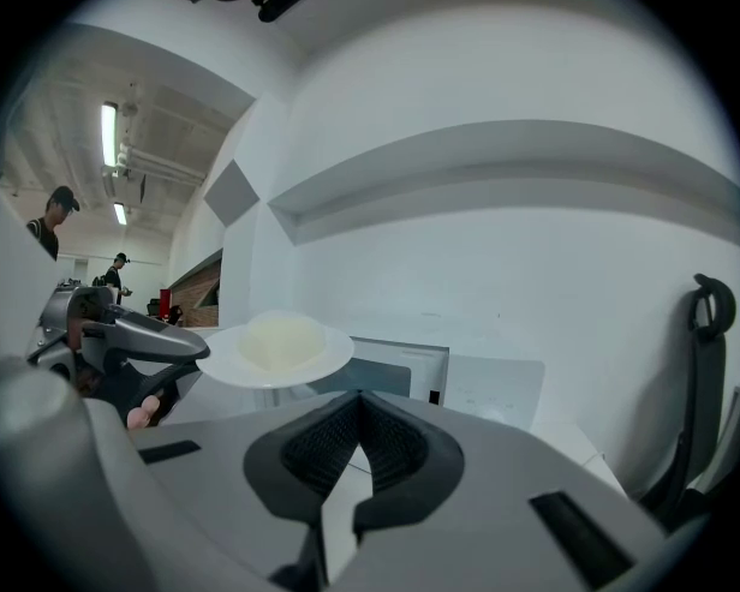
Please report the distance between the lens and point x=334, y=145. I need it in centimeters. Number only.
46.8
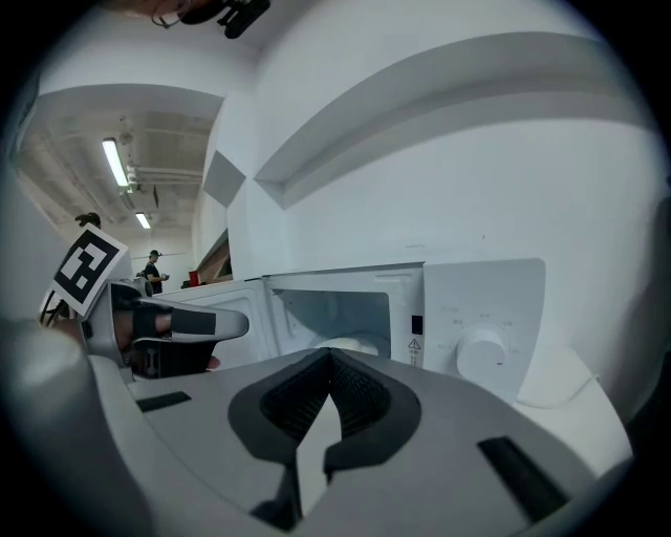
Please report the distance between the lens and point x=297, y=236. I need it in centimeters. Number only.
70.9
